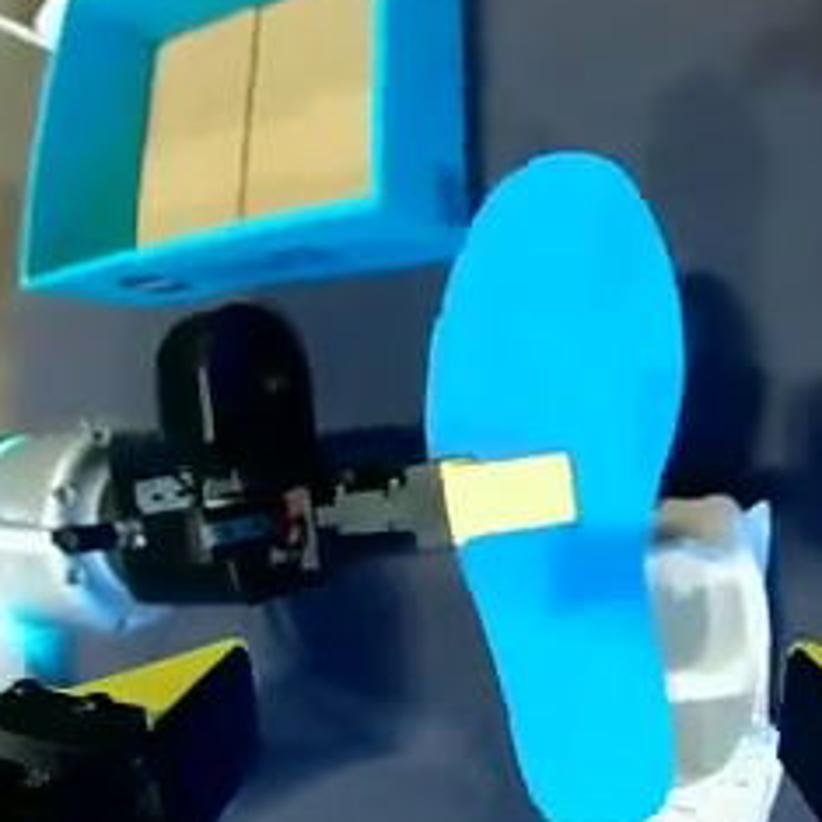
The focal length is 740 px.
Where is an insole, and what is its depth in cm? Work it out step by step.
Pixel: (554, 358)
Endpoints: (452, 494), (655, 494)
Apparent span = 655 - 452 = 203 px
Real span ≈ 6.4 cm
Distance from the camera = focal length * real span / apparent span = 740 * 6.4 / 203 = 23.3 cm
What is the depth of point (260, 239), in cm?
46.0
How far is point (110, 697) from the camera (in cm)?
7.1
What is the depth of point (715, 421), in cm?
48.7
